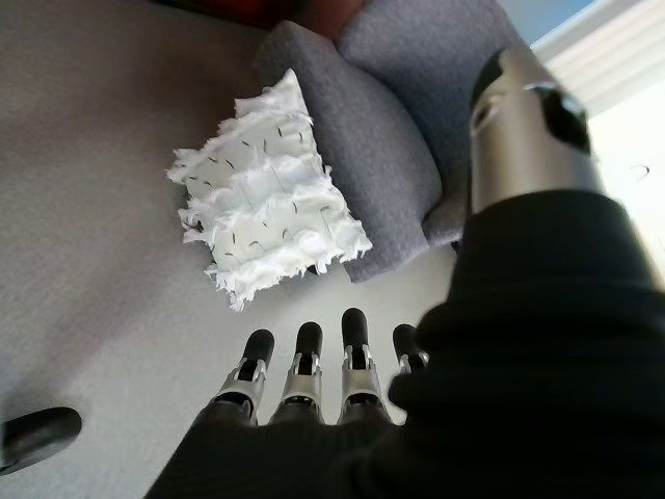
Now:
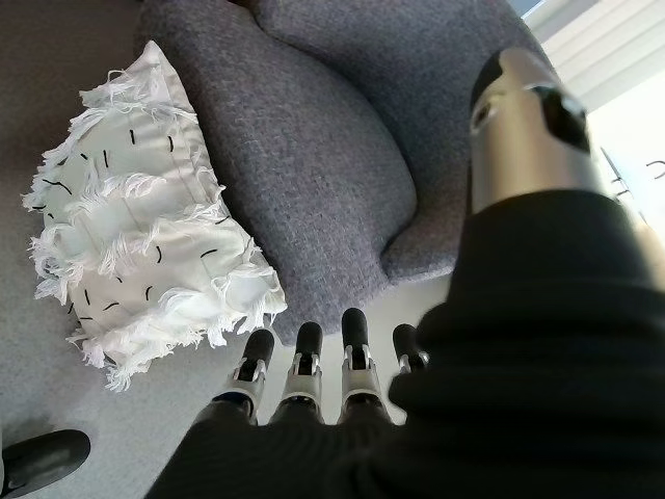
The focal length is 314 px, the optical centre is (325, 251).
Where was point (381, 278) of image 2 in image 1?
[423, 238]
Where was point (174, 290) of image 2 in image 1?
[303, 231]
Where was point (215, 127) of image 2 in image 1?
[320, 127]
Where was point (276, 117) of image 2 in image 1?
[358, 122]
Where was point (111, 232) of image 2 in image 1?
[264, 193]
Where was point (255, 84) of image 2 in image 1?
[345, 98]
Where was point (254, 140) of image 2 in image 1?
[347, 138]
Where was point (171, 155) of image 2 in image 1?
[301, 145]
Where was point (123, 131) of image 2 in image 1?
[273, 128]
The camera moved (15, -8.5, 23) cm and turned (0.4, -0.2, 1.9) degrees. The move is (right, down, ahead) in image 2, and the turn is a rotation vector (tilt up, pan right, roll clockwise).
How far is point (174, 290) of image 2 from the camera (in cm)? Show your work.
In image 1: (303, 231)
Lens distortion: small
Corrected for the turn = (303, 231) rotated by (-0.4, 0.2, -1.9) degrees = (303, 234)
Disparity in x = 303 - 174 = 129 px
Pixels from centre = 303 - 325 = -22 px
Depth = (focal length * move right - pixels from centre * move ahead) / disparity = (314 * 15 - (-22) * 23) / 129 = (4710 - (-506)) / 129 = 5216 / 129 = 40.4 cm
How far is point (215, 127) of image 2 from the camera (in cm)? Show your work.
In image 1: (320, 127)
Lens distortion: small
Corrected for the turn = (320, 127) rotated by (-0.4, 0.2, -1.9) degrees = (317, 130)
Disparity in x = 317 - 215 = 102 px
Pixels from centre = 317 - 325 = -8 px
Depth = (focal length * move right - pixels from centre * move ahead) / disparity = (314 * 15 - (-8) * 23) / 102 = (4710 - (-184)) / 102 = 4894 / 102 = 48.0 cm
